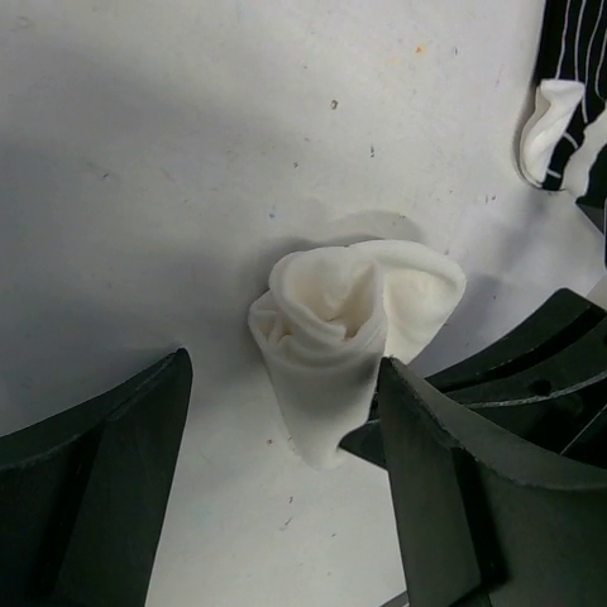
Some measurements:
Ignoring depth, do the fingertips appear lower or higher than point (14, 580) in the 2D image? In the 2D image, the fingertips appear higher than point (14, 580).
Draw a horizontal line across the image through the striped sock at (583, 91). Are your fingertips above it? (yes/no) No.
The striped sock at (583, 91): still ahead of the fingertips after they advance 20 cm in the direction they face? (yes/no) No.
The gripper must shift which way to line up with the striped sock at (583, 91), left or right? Easy: right.
